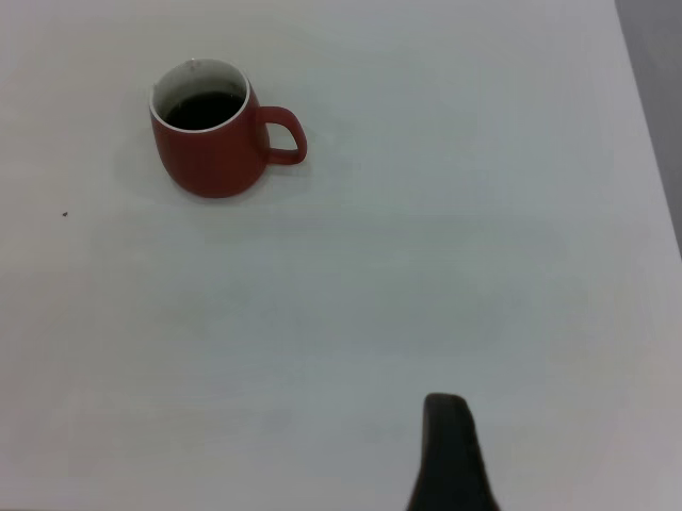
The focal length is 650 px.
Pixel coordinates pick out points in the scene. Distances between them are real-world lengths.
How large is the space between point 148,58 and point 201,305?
28.9 centimetres

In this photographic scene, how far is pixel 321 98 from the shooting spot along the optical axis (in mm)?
638

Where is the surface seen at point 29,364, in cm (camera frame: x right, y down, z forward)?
(-23.1, 7.8, 49.4)

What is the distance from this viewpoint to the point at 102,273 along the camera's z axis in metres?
0.54

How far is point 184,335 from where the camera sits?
0.51m

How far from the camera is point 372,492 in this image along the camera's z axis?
0.45 m

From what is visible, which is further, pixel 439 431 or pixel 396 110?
pixel 396 110

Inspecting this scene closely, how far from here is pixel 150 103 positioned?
0.51m

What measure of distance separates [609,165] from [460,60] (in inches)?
7.21

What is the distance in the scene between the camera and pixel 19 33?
67.3 cm

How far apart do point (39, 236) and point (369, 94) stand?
330 mm

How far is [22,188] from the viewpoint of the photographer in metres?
0.57

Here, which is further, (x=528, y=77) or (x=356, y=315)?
(x=528, y=77)

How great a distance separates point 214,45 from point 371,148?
0.21 m

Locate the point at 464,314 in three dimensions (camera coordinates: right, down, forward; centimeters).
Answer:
(10.4, 4.3, 52.4)

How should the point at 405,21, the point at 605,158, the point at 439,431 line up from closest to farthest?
the point at 439,431, the point at 605,158, the point at 405,21

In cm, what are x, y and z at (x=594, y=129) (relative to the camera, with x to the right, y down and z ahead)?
(24.7, -12.6, 62.5)

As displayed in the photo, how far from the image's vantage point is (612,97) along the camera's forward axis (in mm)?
646

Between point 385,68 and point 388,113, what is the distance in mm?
60

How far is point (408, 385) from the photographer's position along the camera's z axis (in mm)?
492

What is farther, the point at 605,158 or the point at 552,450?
the point at 605,158

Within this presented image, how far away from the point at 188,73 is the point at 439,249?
259 millimetres

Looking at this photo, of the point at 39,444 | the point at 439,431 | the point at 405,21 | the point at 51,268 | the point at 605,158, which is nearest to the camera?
the point at 439,431
